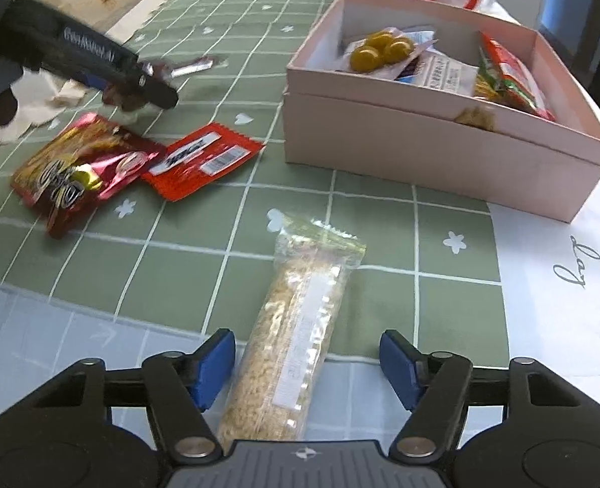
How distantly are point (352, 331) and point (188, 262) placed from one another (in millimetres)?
92

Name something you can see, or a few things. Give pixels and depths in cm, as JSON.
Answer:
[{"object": "cereal bar", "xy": [286, 351], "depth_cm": 12.6}]

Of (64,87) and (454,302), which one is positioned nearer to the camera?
(454,302)

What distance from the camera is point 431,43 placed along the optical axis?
29.4 centimetres

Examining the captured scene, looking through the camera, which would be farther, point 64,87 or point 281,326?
point 64,87

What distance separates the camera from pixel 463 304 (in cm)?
17.4

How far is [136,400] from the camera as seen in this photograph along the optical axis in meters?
0.083

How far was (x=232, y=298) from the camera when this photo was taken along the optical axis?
18.1cm

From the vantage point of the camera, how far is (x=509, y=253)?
19.1 centimetres

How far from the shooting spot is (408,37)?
0.928ft

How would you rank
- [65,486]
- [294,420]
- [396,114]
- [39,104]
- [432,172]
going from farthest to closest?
1. [39,104]
2. [432,172]
3. [396,114]
4. [294,420]
5. [65,486]

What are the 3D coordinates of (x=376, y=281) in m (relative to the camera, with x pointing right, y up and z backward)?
(0.038, -0.019, -0.183)

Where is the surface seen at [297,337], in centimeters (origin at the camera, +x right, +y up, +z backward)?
(-0.1, -3.3, -12.9)

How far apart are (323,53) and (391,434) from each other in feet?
0.856

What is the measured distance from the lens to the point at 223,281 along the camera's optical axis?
0.186m

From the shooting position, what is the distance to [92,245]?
20.3 cm

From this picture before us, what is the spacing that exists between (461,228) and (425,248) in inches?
1.12

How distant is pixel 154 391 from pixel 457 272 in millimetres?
160
